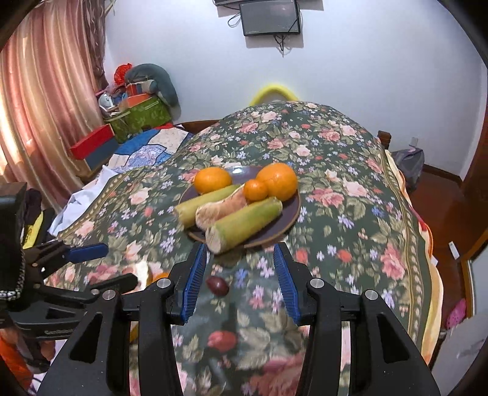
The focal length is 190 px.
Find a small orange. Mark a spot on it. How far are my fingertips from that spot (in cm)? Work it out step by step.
Where the fingertips would meet: at (240, 254), depth ≈ 12.9 cm
Small orange: at (255, 189), depth ≈ 25.0 cm
Forward = object depth - fingertip depth = 25.0 - 12.9 = 12.1 cm
Right of the fingertips ≈ 2.1 cm
Down from the fingertips ≈ -5.4 cm
Straight-line distance = sqrt(forward^2 + right^2 + down^2) = sqrt(12.1^2 + 2.1^2 + (-5.4)^2) = 13.4 cm
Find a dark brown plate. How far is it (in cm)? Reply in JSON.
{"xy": [241, 174], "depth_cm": 36.0}
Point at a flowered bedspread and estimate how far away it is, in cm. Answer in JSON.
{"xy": [354, 233], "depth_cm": 23.9}
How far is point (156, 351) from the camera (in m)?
0.04
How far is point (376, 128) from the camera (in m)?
1.13
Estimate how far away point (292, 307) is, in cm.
7.0
